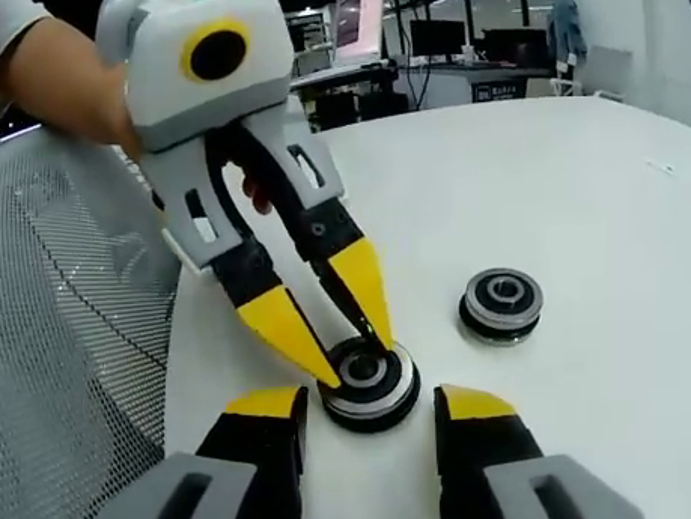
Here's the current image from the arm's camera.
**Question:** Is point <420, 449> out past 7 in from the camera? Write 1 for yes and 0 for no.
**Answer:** 0

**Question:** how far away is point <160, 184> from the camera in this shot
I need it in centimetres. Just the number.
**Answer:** 12.4

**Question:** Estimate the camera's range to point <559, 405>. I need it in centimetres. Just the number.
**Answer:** 10.9

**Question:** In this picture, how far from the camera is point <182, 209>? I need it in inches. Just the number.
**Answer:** 4.9

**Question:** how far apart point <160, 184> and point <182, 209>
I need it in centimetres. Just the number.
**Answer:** 1.8

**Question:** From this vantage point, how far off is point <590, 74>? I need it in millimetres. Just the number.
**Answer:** 1426

